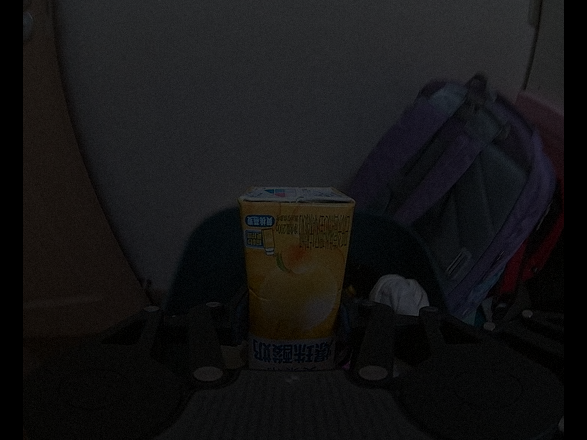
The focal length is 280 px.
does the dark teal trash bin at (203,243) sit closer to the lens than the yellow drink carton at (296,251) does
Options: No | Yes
No
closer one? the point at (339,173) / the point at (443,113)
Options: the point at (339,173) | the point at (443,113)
the point at (443,113)
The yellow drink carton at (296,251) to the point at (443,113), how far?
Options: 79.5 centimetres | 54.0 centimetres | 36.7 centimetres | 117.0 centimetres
36.7 centimetres
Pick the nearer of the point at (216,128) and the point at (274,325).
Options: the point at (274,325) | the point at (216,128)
the point at (274,325)
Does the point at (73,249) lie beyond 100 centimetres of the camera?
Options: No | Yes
No
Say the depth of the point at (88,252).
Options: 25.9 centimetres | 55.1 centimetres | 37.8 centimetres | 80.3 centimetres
55.1 centimetres
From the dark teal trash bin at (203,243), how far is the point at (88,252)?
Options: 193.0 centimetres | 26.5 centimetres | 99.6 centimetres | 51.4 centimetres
51.4 centimetres
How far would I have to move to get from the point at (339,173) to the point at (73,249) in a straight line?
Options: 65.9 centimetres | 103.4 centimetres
65.9 centimetres
